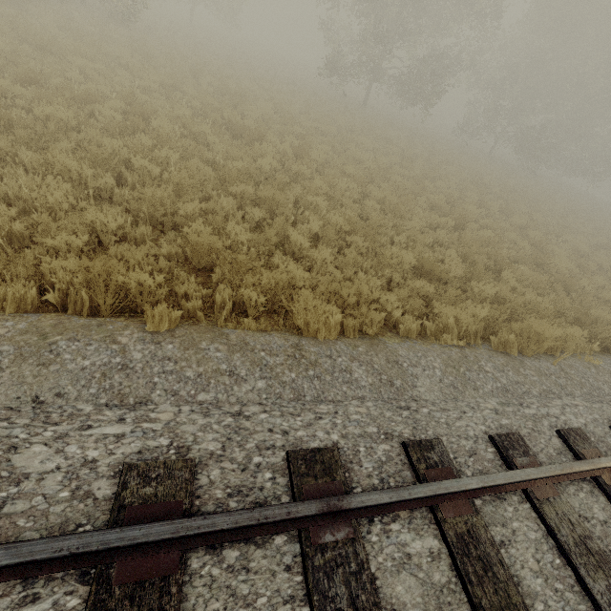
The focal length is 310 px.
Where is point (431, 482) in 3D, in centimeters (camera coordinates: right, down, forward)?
(109, 152, 263)

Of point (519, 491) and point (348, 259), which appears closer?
point (519, 491)

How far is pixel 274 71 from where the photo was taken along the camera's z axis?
27.8m

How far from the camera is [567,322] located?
25.0 feet

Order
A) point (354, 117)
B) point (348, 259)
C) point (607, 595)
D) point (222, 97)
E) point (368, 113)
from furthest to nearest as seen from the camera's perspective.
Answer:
1. point (368, 113)
2. point (354, 117)
3. point (222, 97)
4. point (348, 259)
5. point (607, 595)

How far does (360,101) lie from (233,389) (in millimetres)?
34561

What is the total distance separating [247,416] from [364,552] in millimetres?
1376

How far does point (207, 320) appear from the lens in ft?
13.8

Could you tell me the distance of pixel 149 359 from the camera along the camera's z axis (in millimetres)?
3043

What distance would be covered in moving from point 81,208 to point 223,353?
412 cm

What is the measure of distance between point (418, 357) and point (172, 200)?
516cm

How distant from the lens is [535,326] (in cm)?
557

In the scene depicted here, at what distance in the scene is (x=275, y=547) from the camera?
84.4 inches

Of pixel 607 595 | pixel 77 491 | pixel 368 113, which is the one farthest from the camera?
pixel 368 113

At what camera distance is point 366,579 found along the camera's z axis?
212 cm

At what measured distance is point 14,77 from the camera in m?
7.72

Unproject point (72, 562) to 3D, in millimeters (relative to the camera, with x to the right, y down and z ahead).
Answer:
(-1320, 1455, 1728)

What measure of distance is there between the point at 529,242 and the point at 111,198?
13.8 meters

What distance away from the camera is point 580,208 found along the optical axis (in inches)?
972

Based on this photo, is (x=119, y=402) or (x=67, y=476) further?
(x=119, y=402)

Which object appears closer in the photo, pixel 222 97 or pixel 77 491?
pixel 77 491

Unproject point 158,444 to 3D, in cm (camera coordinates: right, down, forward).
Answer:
(-114, 108, 238)
